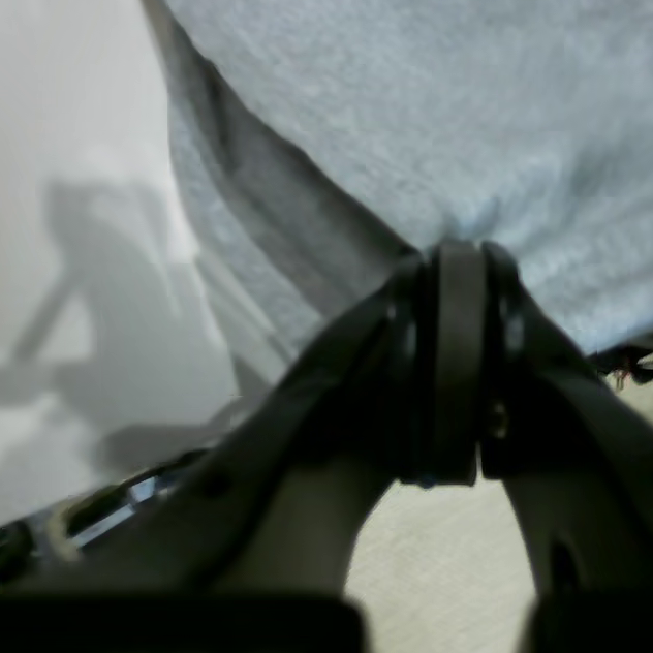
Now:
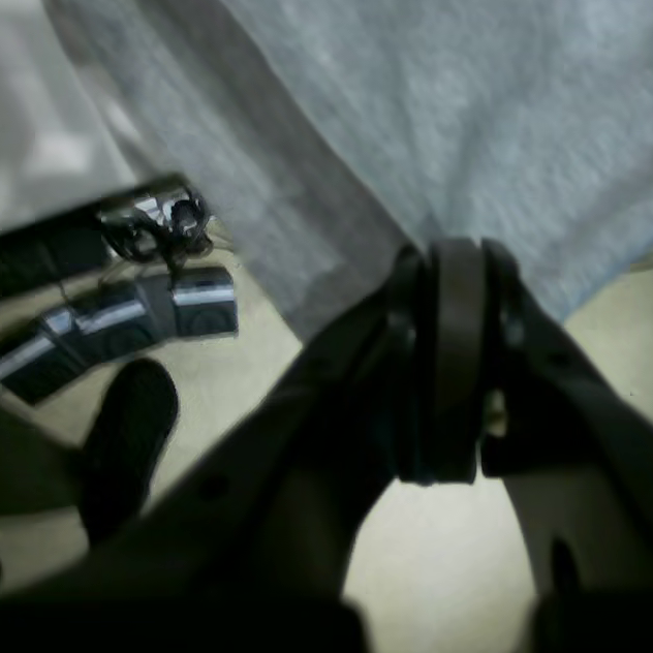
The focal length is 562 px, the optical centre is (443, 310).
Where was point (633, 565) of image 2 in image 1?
on the gripper
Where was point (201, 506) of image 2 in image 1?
on the gripper
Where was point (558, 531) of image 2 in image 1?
on the gripper
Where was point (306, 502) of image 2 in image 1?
on the gripper
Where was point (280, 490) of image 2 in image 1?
on the gripper
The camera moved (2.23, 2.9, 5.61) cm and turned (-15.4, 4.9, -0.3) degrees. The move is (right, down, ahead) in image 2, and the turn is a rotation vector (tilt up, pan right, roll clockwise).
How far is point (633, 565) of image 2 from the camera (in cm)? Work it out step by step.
Same point in image 1: it moves with the camera, so can't triangulate
Depth ≈ 6.1 cm
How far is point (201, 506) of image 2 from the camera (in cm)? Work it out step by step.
Same point in image 1: it moves with the camera, so can't triangulate
Depth ≈ 6.1 cm
